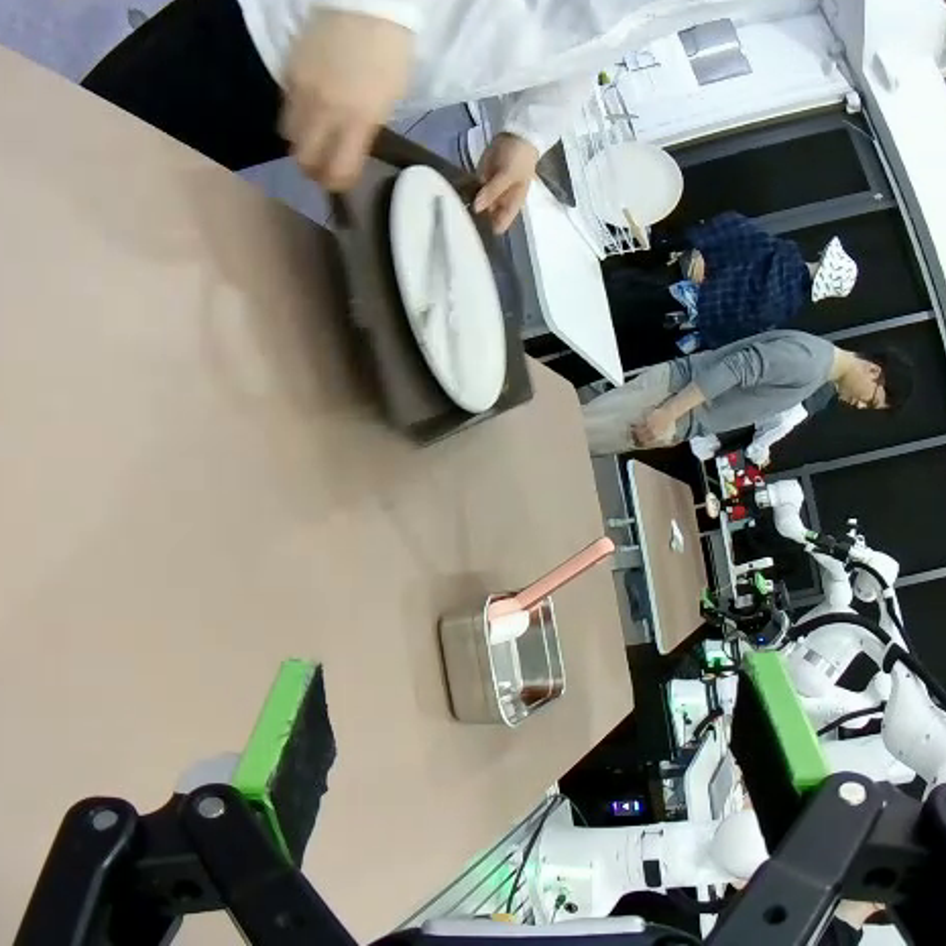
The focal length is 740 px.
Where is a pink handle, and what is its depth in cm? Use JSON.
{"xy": [603, 548], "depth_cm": 69.4}
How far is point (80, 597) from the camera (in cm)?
33.3
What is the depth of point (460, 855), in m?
0.607
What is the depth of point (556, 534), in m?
1.043
